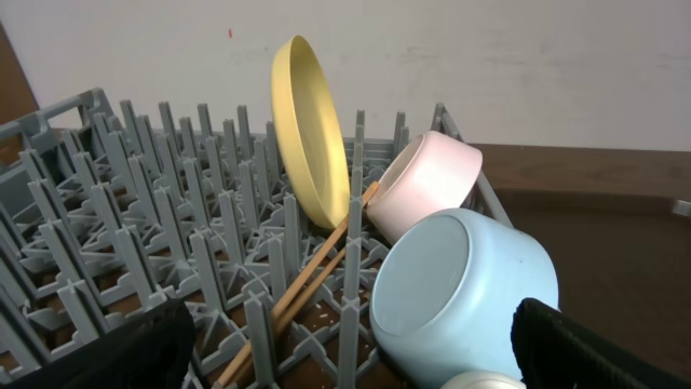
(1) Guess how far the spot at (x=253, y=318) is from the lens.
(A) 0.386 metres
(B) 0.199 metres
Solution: (B) 0.199 metres
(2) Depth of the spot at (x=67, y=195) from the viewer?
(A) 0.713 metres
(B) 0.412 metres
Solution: (B) 0.412 metres
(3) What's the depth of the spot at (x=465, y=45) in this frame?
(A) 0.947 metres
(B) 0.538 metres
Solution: (B) 0.538 metres
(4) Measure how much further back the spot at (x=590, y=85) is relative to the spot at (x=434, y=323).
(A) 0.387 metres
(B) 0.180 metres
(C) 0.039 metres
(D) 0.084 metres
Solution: (A) 0.387 metres
